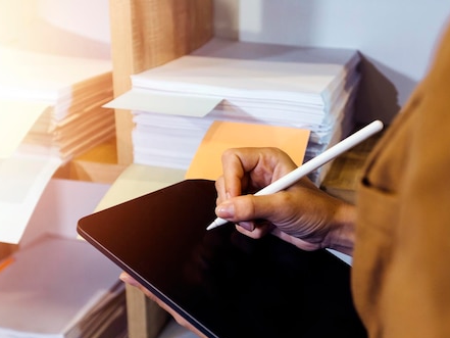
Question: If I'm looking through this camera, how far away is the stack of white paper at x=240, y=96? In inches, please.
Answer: Its depth is about 33.2 inches.

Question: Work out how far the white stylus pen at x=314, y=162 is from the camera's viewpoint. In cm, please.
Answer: Its depth is about 73.2 centimetres.

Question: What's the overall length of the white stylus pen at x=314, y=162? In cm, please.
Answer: That's around 15.9 centimetres.

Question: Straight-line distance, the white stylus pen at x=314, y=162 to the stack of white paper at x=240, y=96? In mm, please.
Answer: roughly 141 millimetres

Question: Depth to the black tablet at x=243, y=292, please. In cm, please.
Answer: The black tablet at x=243, y=292 sits about 73.8 centimetres away.

